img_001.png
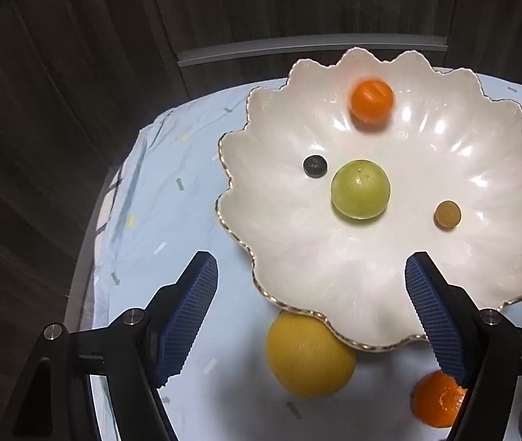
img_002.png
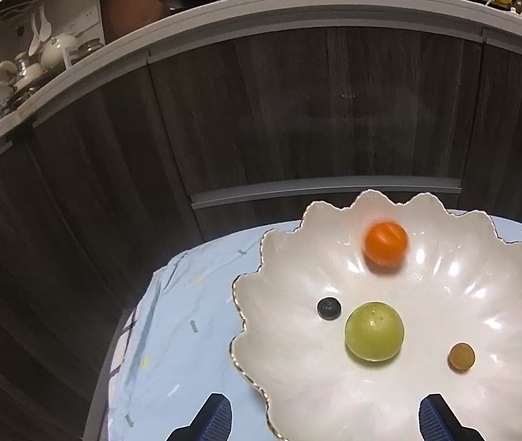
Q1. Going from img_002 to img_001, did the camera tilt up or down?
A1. down

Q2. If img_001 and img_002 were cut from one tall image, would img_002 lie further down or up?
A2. up

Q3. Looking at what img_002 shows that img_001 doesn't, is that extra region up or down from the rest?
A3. up

